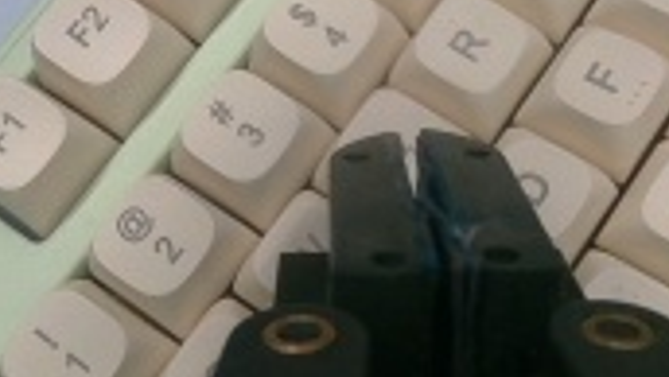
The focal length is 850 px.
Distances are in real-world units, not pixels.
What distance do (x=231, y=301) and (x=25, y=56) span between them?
51 mm

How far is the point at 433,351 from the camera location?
0.279ft

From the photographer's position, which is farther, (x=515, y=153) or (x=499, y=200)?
(x=515, y=153)

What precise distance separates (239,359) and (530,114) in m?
0.061

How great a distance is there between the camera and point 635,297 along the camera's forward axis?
103 mm

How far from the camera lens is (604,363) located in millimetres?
71

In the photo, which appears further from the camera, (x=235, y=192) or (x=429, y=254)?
(x=235, y=192)

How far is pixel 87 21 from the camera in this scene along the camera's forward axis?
0.124m

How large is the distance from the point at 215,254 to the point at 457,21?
0.154ft

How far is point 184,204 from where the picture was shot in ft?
0.374

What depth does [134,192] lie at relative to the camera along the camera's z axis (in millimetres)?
115

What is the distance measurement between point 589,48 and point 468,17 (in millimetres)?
17

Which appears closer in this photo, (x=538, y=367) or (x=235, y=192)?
(x=538, y=367)

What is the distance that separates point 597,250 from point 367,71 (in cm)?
4.0

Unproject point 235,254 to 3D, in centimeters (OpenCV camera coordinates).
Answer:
(-1.3, 0.9, 11.5)

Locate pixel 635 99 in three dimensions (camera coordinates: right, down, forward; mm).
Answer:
(40, -12, 112)

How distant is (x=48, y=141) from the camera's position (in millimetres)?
119

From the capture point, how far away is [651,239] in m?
0.105

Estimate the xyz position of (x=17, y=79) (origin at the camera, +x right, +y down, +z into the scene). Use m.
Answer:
(-0.044, -0.015, 0.122)

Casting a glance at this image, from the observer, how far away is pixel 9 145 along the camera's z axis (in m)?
0.119

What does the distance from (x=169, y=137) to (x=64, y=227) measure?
20 mm
